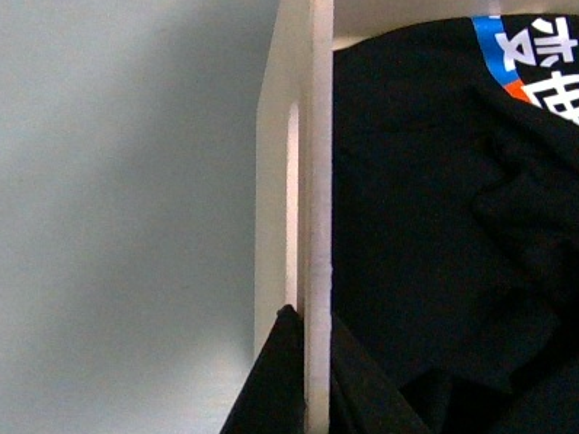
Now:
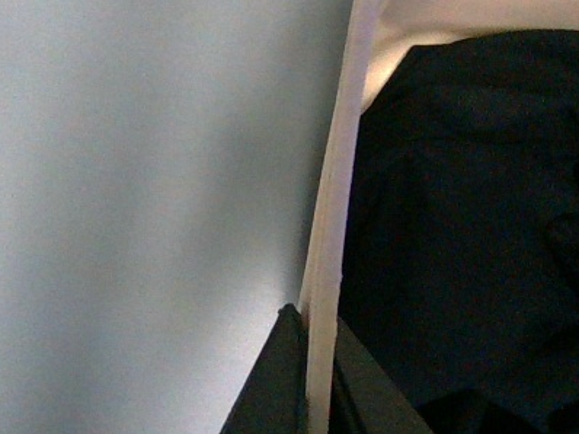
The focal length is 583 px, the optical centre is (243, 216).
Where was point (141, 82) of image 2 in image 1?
[40, 170]
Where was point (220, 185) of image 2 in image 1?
[139, 248]
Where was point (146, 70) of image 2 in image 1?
[41, 158]
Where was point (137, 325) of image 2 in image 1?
[91, 407]
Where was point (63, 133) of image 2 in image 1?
out of view
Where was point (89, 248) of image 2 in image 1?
[24, 343]
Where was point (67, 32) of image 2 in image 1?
out of view
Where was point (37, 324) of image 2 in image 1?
out of view
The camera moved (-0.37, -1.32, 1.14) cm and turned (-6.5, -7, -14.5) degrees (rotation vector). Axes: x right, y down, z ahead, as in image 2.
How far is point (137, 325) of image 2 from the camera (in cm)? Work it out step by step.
Match in image 1: (91, 407)
Lens distortion: small
Corrected for the turn = (91, 407) rotated by (6.5, 7, 14.5) degrees = (135, 300)
Disparity in y = 300 - 325 = -25 px
Pixels from centre = 300 - 216 = 84 px
Depth = (focal length * move down - pixels from centre * move ahead) / disparity = (583 * (-1.32) - 84 * 1.14) / (-25) = (-769.56 - 95.76) / (-25) = -865.32 / (-25) = 34.6 cm
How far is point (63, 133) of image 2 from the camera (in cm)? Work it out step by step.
Match in image 1: out of view, so can't triangulate
Depth by eye: about 34.5 cm
